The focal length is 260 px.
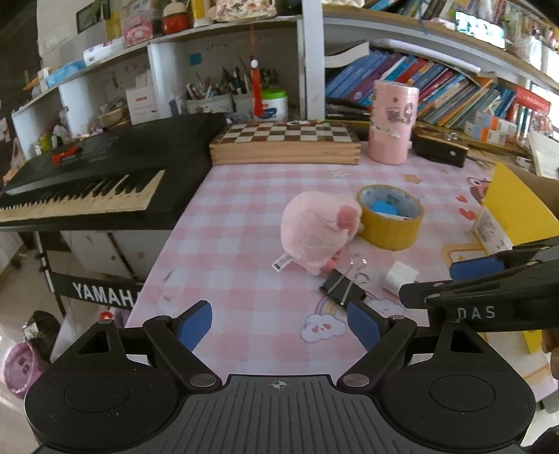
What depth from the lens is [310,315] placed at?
0.24 metres

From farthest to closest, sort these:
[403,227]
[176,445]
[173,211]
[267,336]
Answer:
[173,211], [403,227], [267,336], [176,445]

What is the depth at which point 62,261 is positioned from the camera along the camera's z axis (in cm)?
123.8

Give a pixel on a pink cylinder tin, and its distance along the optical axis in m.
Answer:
(392,122), 0.418 m

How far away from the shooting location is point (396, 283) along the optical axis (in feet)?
0.77

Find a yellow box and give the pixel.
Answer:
(516,209)

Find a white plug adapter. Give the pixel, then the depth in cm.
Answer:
[400, 275], 23.6 cm

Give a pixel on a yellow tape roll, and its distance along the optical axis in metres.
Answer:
[390,217], 0.294 metres

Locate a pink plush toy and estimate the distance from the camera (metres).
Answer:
(316, 229), 0.241 metres

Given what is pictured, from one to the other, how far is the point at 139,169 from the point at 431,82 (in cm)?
74.4

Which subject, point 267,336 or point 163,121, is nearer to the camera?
point 267,336

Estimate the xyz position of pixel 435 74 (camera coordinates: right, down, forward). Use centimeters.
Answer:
(41.1, -44.4, 50.0)

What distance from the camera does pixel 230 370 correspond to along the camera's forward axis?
0.656 feet

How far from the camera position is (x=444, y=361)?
6.0cm

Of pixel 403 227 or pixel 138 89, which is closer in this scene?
pixel 403 227

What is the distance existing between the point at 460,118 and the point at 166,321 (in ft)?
2.71

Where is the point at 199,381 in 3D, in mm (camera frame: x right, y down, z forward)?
(-21, 37, 59)

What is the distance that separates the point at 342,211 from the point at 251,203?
7.17 inches

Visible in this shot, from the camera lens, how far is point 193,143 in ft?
1.59

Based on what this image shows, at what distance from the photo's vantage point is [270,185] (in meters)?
0.42

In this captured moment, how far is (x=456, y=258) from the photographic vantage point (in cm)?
28.0

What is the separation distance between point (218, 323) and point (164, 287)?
84 mm

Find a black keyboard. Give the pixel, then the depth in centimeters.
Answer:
[101,174], 47.2 centimeters
